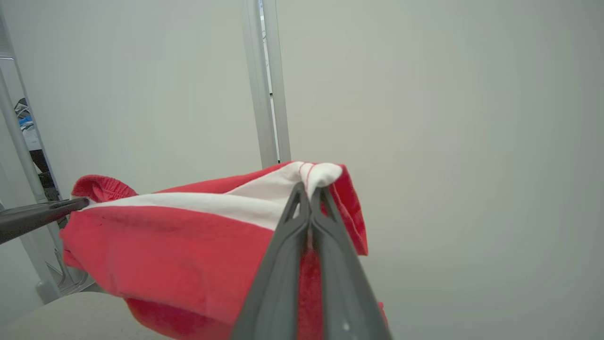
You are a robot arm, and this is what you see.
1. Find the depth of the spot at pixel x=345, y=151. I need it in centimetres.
About 49.5 centimetres from the camera.
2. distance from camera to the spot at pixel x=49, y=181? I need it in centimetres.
About 91.4 centimetres.
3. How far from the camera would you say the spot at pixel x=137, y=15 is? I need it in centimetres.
Approximately 58.2 centimetres.
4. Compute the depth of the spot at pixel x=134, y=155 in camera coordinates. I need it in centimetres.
Around 71.5 centimetres.
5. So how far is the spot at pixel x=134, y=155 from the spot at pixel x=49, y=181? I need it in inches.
My estimate is 22.4 inches.
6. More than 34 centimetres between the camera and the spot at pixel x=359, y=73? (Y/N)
Y
